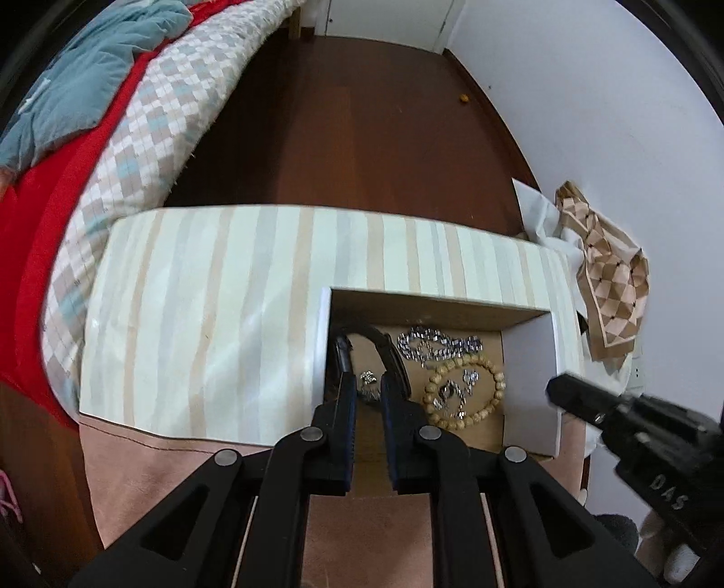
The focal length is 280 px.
the surface at 591,342 depth	536 mm
the surface at 529,345 depth	203 mm
the surface at 301,354 depth	207 mm
the surface at 258,354 depth	199 mm
the surface at 331,451 depth	78 mm
the surface at 208,163 depth	727 mm
distance the surface at 529,345 to the surface at 301,354	187 mm
camera depth of the surface at 200,211	224 mm
